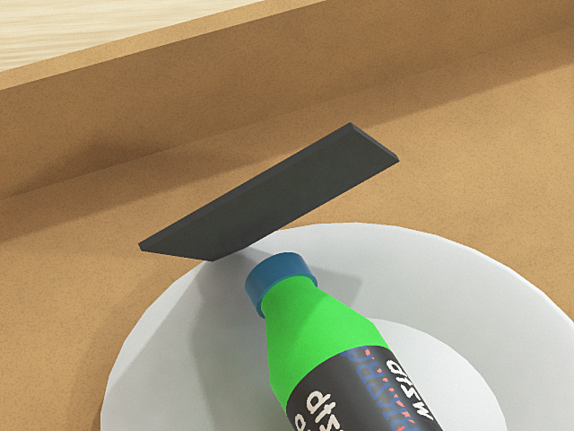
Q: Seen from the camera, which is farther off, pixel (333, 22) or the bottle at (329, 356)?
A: pixel (333, 22)
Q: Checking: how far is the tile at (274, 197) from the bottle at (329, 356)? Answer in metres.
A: 0.073 m
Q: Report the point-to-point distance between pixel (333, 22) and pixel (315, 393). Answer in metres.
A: 0.229 m
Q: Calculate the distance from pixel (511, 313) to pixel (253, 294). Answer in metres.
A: 0.123 m
